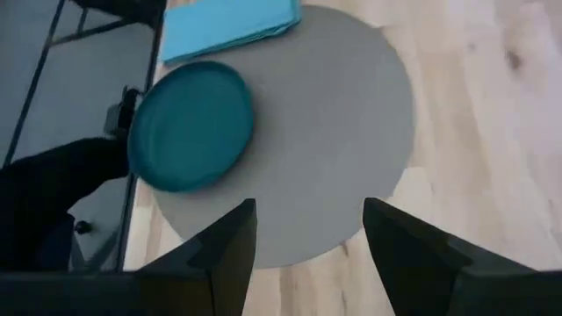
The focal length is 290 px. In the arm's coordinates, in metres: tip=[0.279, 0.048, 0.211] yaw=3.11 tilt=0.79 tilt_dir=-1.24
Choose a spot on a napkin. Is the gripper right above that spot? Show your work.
Napkin: at (209, 25)
Going straight down, the gripper lands at: (360, 247)
Gap right in the picture ≈ -0.207 m
Gap up in the picture ≈ 0.351 m
Picture right, in the arm's axes = (cos(yaw), sin(yaw)) = (cos(3.11), sin(3.11)) = (-1.000, 0.032)
Picture up, in the arm's axes = (-sin(yaw), cos(yaw)) = (-0.032, -1.000)
Move = gap right · picture right + gap up · picture up = -0.207 · (-1.000, 0.032) + 0.351 · (-0.032, -1.000) = (0.196, -0.358) m
Target = tip + move = (0.279, 0.048) + (0.196, -0.358) = (0.475, -0.310) m
Distance to move = √(0.196² + (-0.358)²) = 0.408 m
Lined up (within 0.02 m)? 0.408 ≥ 0.02, so no
